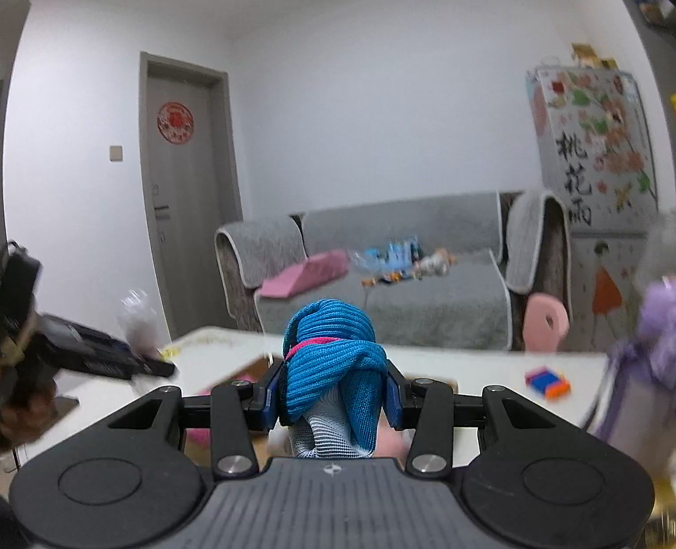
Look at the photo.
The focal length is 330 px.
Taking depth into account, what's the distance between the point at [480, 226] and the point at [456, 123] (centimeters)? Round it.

about 61 centimeters

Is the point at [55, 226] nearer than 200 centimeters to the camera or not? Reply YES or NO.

YES

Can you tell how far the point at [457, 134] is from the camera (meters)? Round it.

about 1.64 meters

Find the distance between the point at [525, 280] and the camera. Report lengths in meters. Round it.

about 1.00 meters

